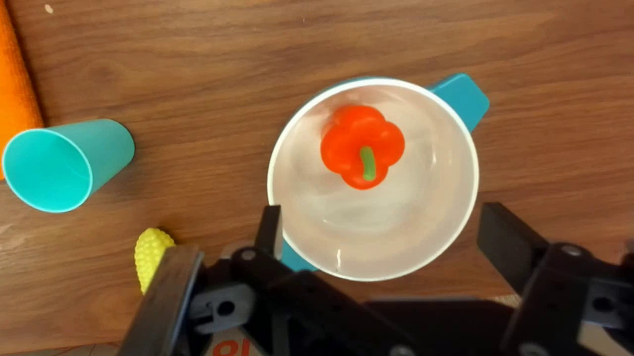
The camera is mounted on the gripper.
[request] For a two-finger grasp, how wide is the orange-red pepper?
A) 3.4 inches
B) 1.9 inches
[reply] B
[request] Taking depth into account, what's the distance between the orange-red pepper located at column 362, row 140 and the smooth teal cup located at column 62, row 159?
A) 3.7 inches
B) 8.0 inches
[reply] B
